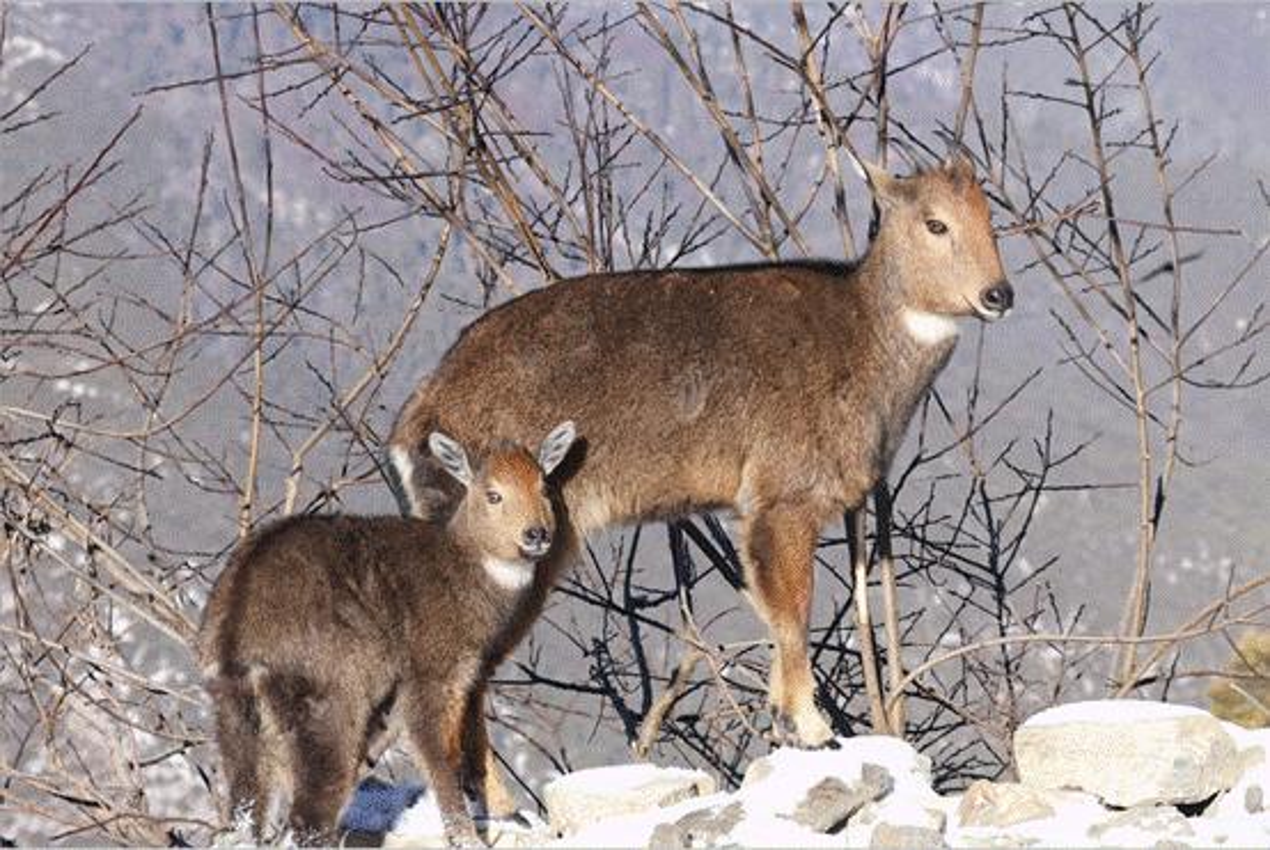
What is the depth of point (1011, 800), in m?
15.937
